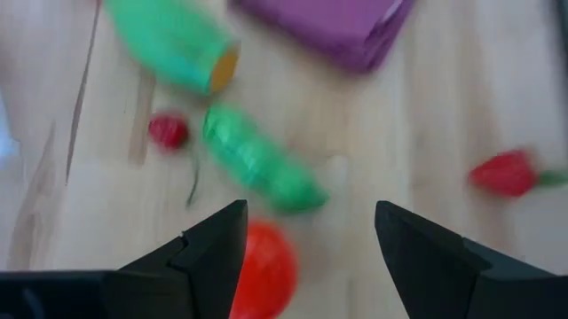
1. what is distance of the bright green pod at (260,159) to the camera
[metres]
0.165
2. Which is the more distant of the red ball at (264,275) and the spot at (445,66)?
spot at (445,66)
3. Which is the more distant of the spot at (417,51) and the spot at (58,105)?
spot at (417,51)
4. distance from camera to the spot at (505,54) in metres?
0.238
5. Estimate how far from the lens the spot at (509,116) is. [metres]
0.226
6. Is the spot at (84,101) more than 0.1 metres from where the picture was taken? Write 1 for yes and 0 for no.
1
